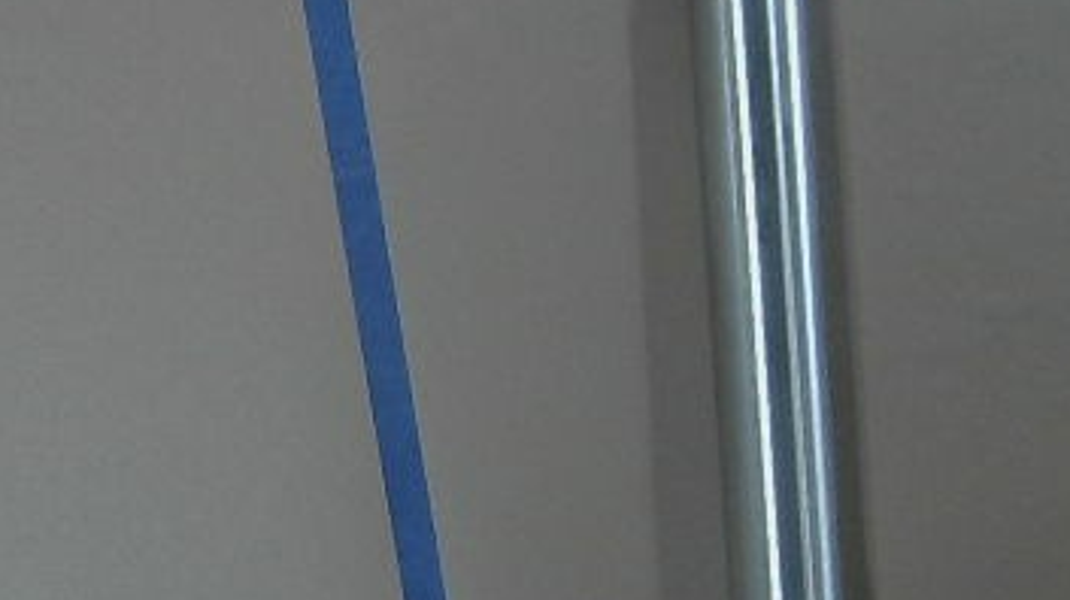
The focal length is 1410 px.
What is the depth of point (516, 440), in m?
0.33
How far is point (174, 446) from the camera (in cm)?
33.0
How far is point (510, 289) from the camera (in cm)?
32.8
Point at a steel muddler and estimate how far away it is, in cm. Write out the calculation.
Position in the image: (774, 401)
Edges: (720, 370), (832, 361)
Size in the image = √((832 − 720)² + (370 − 361)²) = 112 px
Real size ≈ 2.5 cm
Distance = focal length × real size / size in the image = 1410 × 2.5 / 112 = 31.5 cm
